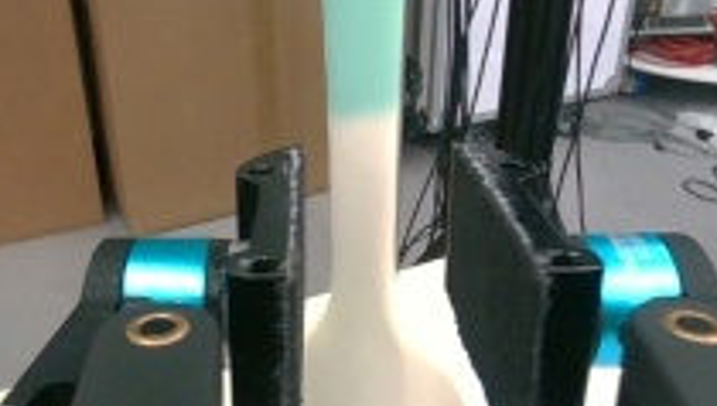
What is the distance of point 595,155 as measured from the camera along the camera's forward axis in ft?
7.35

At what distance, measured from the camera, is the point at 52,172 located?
1.74 meters

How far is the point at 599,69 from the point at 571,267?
249.2 cm

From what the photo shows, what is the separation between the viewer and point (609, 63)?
2.43m

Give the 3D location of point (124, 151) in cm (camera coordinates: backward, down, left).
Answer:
(-169.8, -12.0, 54.8)

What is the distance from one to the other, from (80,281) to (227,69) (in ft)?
1.96

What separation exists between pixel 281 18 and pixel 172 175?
462 mm

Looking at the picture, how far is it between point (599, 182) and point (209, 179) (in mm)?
1064

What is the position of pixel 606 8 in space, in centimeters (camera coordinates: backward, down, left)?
(-225.1, -58.1, -73.1)

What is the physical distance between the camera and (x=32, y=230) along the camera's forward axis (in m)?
1.78

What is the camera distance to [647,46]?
2672mm

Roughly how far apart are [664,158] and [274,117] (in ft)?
3.82

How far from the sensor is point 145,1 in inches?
61.70

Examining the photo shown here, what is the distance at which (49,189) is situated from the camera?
1754 mm

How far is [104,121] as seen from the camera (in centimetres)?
173.2

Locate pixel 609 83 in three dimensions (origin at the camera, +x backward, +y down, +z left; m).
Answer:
(-2.499, -0.395, -0.820)

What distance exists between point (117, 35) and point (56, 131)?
0.983 feet

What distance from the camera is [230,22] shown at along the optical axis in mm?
1680
